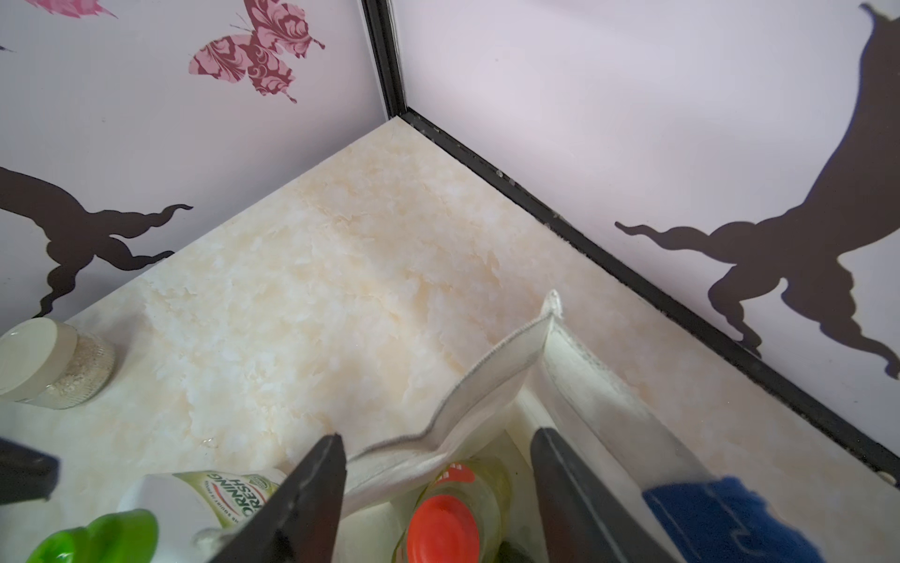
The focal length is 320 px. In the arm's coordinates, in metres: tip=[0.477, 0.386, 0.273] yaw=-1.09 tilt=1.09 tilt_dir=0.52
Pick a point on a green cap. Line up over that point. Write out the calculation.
Green cap: pixel (120, 536)
Going straight down, the gripper lands at: (458, 494)
Gap right in the picture ≈ -0.157 m
Gap up in the picture ≈ -0.024 m
Picture right, in the arm's axes = (cos(yaw), sin(yaw)) = (cos(-1.09), sin(-1.09)) = (0.462, -0.887)
Picture up, in the arm's axes = (-sin(yaw), cos(yaw)) = (0.887, 0.462)
Move = gap right · picture right + gap up · picture up = -0.157 · (0.462, -0.887) + (-0.024) · (0.887, 0.462) = (-0.094, 0.128) m
Target = tip + move = (0.477, 0.386) + (-0.094, 0.128) = (0.383, 0.514) m
Distance to move = √((-0.094)² + 0.128²) = 0.159 m
Already lined up (within 0.02 m)? 0.159 ≥ 0.02, so no
